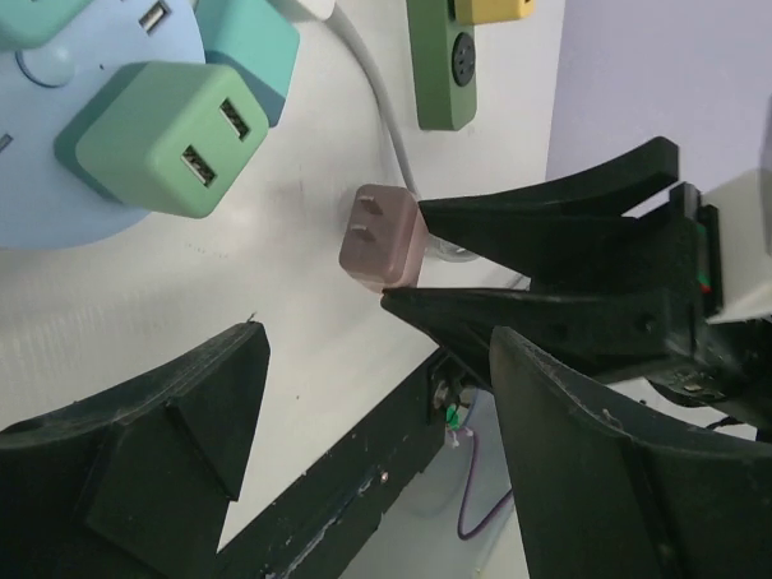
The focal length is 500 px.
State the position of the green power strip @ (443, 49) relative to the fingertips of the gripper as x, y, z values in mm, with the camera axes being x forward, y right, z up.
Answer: (184, 38, 170)
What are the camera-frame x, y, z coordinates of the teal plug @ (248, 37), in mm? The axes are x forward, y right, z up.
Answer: (195, -57, 95)
